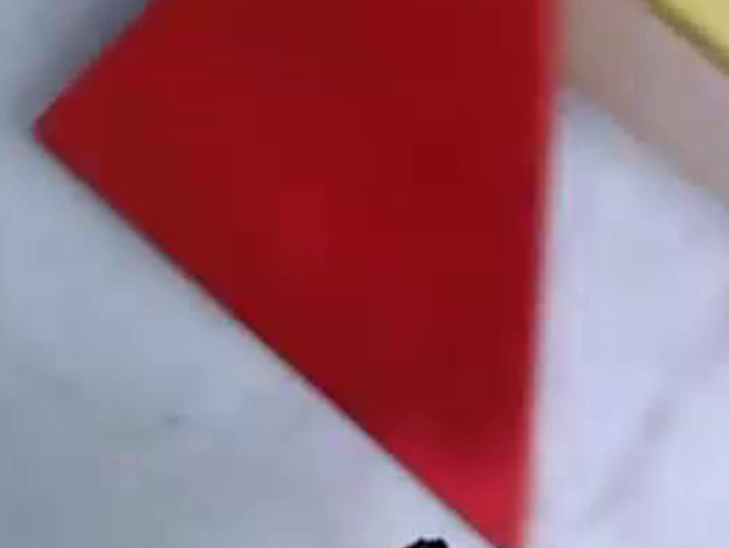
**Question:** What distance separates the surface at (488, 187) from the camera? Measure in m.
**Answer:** 0.131

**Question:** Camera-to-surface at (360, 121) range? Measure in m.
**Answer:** 0.131

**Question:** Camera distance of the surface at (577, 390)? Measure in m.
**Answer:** 0.139

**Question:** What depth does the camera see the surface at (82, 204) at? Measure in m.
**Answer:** 0.140

